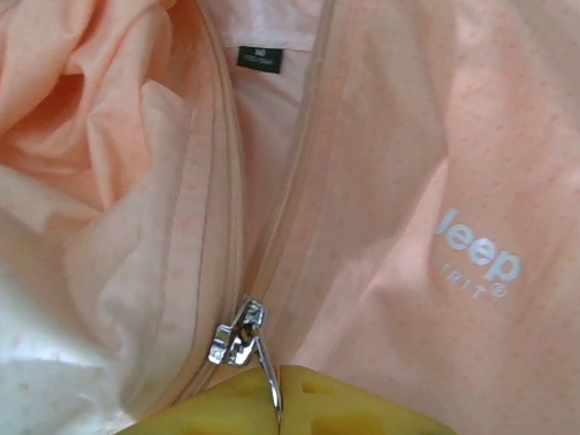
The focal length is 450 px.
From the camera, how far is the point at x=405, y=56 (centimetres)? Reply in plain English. Maybe 18.4 centimeters.
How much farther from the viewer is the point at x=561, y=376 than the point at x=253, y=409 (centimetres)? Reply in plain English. Estimated 5.9 centimeters.
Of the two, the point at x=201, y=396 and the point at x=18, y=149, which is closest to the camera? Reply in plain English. The point at x=201, y=396, it seems.
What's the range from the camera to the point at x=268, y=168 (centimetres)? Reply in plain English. Close to 18.2 centimeters.
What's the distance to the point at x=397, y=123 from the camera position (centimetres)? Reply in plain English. Around 17.7 centimeters.
